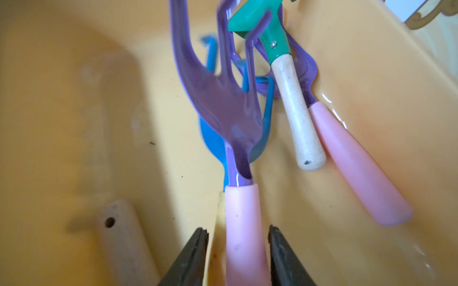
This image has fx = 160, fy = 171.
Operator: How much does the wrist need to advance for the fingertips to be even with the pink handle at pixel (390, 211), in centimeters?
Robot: 2.4
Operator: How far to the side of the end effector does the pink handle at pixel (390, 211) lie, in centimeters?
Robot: 11.6 right
